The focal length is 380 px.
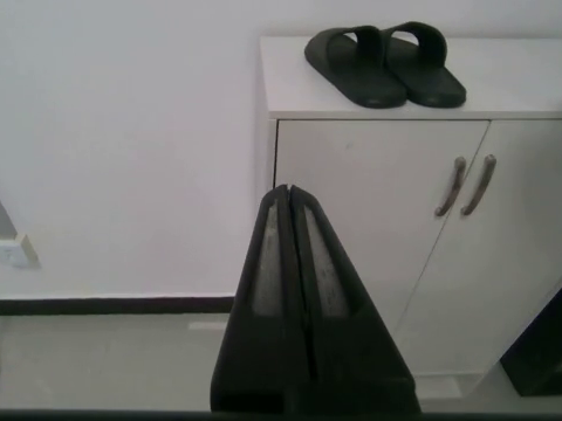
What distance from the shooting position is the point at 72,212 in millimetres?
752

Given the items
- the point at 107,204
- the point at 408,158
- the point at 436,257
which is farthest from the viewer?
the point at 107,204

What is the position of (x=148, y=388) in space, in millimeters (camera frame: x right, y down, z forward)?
(-305, 409, 845)

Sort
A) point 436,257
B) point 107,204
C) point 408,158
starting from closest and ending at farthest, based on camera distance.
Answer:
point 408,158 < point 436,257 < point 107,204

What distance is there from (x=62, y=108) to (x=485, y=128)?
2.049 feet

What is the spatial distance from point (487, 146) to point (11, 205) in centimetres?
82.6

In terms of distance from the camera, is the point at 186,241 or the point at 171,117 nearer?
the point at 171,117

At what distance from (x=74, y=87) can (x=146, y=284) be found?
49.5cm

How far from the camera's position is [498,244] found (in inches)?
21.59

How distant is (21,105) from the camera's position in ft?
1.994

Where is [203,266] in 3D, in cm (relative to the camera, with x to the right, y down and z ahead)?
(-18.6, 13.2, 89.1)

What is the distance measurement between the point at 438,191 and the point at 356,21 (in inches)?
11.92

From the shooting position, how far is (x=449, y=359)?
780mm

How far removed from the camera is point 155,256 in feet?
2.805

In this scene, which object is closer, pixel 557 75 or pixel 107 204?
pixel 557 75

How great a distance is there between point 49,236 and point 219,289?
0.405m

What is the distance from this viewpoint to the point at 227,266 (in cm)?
89.9

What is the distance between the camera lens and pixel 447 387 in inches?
36.22

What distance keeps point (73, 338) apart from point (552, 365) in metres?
1.079

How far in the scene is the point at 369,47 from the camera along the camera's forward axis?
0.460 metres

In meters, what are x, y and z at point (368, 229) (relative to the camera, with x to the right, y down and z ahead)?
(0.111, 0.025, 0.498)

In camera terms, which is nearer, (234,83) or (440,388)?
(234,83)

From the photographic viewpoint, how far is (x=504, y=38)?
646mm
